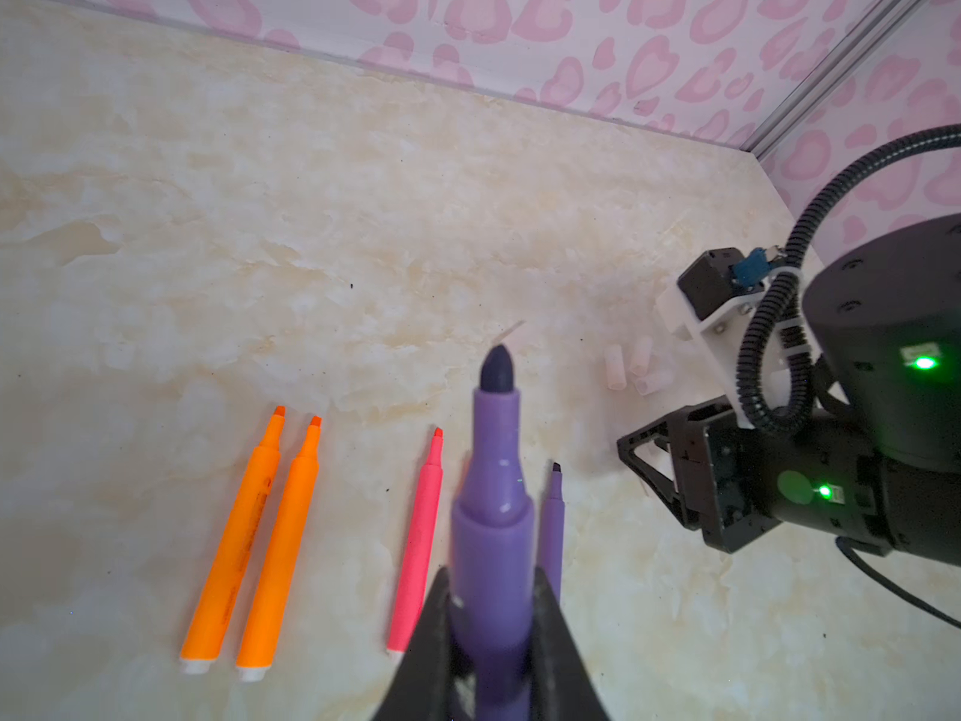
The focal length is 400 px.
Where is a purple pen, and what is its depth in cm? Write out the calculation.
Location: (492, 512)
Endpoints: (451, 532), (533, 534)
Size in pixels = sqrt((533 - 451)^2 + (534 - 532)^2) = 82 px
Actual size: about 1.3 cm
Depth = focal length * actual size / size in pixels = 400 * 1.3 / 82 = 6.3 cm
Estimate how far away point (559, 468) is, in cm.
29.4
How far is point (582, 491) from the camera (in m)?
0.30
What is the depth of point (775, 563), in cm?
33.8
